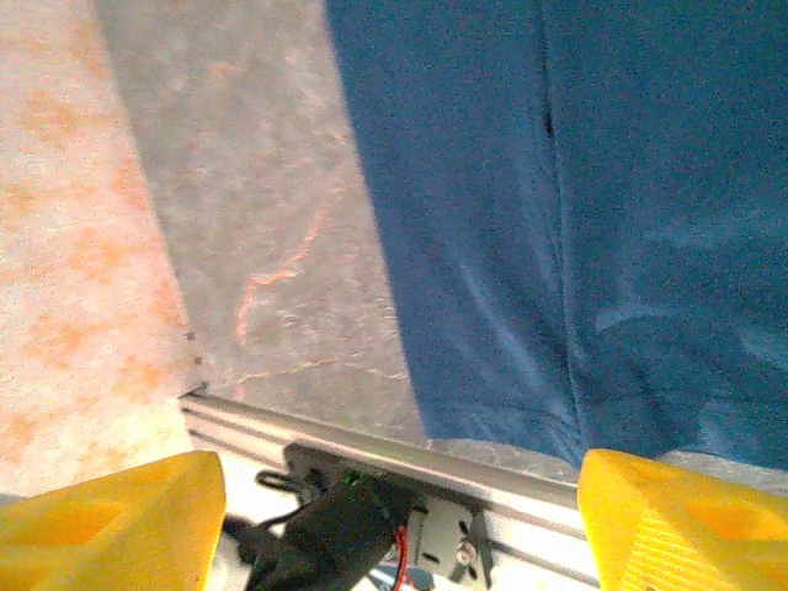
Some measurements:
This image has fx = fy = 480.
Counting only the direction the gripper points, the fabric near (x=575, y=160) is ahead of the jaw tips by 13.1cm.
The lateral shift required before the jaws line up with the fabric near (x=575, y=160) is 7.2cm to the right.
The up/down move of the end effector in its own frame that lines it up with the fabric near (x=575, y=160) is 3.5cm up.
